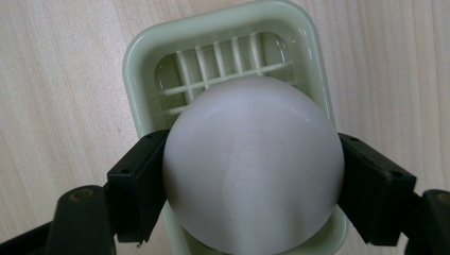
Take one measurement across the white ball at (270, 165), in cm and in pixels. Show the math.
Actual size ≈ 6.0 cm
Edges: (163, 165), (343, 165)
Size in the image = 343 − 163 = 180 px
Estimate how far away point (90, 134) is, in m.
0.13
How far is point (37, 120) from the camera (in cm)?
13.1
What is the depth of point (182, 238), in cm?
10.6
